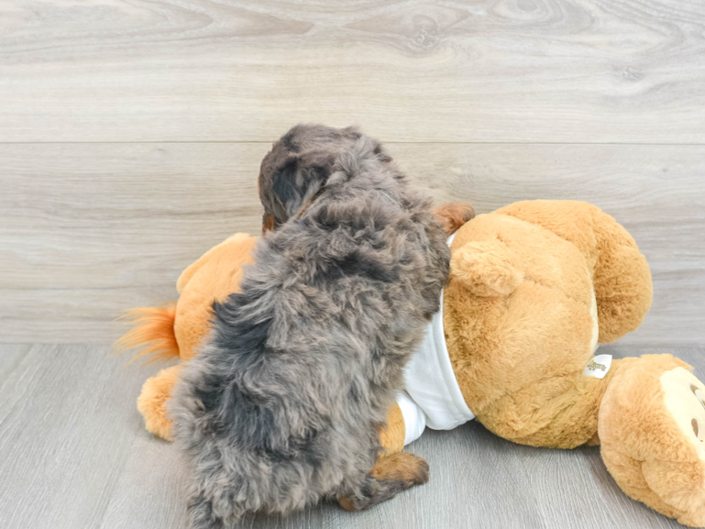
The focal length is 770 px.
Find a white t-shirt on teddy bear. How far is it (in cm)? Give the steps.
Pixel: (431, 384)
Edge pixels: (418, 437), (453, 234)
Size in pixels = sqrt((453 - 418)**2 + (437 - 234)**2) = 206 px
True size ~ 14.6 cm
Distance = focal length * true size / size in pixels = 770 * 14.6 / 206 = 54.6 cm
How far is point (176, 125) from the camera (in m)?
0.63
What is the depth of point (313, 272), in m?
0.46
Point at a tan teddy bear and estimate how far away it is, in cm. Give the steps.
Pixel: (516, 352)
Edge pixels: (136, 311), (704, 389)
Size in pixels = sqrt((704 - 136)**2 + (389 - 311)**2) = 573 px
True size ~ 39.4 cm
Distance = focal length * true size / size in pixels = 770 * 39.4 / 573 = 52.9 cm
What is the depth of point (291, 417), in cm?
44.5
